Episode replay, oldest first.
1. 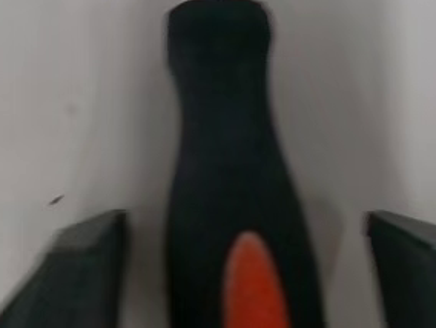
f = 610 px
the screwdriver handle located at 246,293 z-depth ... 8.5 cm
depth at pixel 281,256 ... 8.8 cm
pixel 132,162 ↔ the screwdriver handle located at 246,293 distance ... 3.3 cm
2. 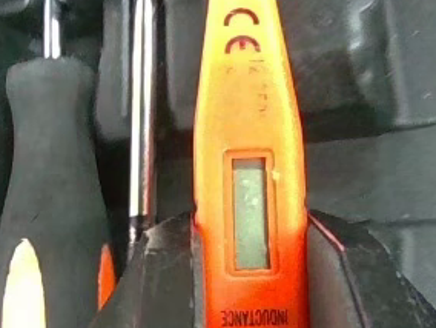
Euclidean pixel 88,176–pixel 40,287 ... 2.3 cm
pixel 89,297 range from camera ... 10.9 cm
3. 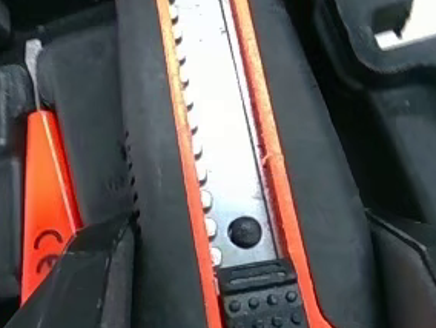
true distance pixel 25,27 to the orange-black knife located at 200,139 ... 5.8 cm
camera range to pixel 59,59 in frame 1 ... 10.7 cm
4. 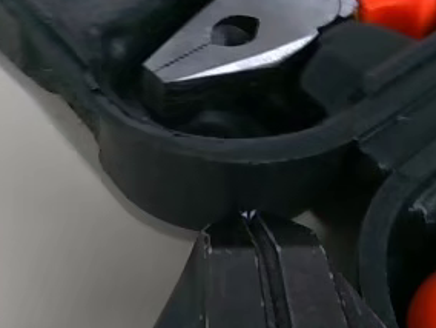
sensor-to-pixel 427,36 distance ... 11.9 cm
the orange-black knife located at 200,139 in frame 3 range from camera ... 10.5 cm
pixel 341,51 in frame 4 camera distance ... 10.6 cm
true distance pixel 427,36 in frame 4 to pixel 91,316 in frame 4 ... 8.1 cm
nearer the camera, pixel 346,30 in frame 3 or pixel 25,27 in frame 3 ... pixel 346,30 in frame 3
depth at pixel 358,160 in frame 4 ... 9.4 cm
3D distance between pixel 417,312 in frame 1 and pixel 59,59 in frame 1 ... 7.1 cm
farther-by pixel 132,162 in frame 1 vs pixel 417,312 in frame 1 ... 2.0 cm
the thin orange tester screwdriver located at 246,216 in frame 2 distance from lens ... 9.0 cm
